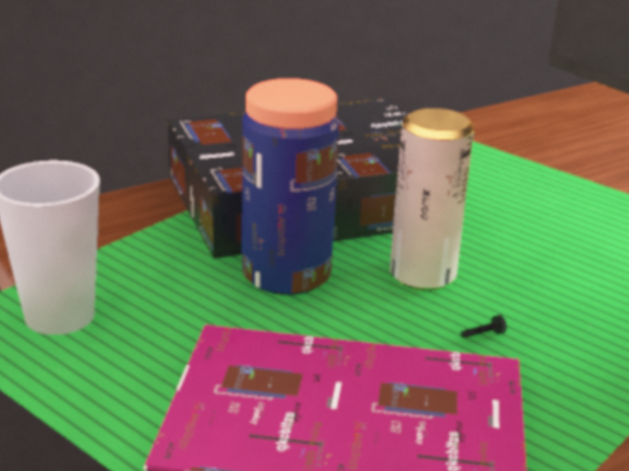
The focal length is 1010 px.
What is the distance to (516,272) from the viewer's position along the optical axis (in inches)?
32.12

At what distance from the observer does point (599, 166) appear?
101.0 cm

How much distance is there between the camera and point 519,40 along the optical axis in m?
1.61

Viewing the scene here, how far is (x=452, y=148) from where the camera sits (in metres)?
0.72

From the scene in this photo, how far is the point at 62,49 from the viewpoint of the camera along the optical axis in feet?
3.91

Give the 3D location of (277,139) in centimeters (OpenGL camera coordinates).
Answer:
(-2.6, 6.7, -70.5)

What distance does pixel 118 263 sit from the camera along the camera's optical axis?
0.81 m

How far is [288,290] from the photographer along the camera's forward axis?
763 mm

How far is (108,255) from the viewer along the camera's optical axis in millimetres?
815

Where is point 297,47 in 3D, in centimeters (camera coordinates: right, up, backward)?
(-2.4, 25.8, -137.9)

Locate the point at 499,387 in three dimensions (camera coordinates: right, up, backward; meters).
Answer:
(0.122, -0.100, -0.661)

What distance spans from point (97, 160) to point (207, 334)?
0.63 m

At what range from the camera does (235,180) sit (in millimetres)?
811

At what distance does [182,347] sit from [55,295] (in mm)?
95
